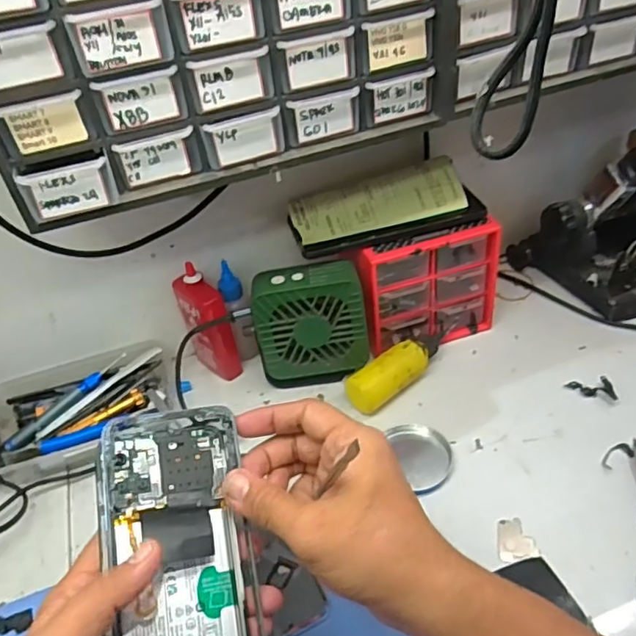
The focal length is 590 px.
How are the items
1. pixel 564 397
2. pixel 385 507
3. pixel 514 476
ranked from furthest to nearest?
1. pixel 564 397
2. pixel 514 476
3. pixel 385 507

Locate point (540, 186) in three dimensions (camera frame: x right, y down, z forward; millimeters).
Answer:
(256, -152, 678)

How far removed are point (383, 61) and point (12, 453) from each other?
432 mm

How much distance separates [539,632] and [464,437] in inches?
8.66

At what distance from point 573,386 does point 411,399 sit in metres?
0.143

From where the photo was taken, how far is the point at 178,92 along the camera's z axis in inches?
13.98

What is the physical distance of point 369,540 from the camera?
287mm

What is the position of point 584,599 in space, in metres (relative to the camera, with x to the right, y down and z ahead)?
(0.173, 0.183, 0.383)

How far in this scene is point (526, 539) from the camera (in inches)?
16.50

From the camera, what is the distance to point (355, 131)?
40.7 centimetres

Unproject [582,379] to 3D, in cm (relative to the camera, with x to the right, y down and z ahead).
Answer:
(23.6, 5.5, 52.4)

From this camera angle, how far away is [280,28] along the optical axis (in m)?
0.352

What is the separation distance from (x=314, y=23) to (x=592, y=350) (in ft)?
1.262

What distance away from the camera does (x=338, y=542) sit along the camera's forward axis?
0.940ft

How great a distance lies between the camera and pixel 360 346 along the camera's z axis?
0.530 m

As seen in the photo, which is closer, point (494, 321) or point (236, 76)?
point (236, 76)

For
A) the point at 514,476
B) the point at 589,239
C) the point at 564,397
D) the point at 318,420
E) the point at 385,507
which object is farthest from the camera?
the point at 589,239

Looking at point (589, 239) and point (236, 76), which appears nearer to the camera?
point (236, 76)

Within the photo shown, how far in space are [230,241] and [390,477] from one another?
1.032 feet

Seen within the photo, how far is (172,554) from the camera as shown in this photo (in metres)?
0.316

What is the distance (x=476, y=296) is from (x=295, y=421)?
283 mm

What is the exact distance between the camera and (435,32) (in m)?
0.383
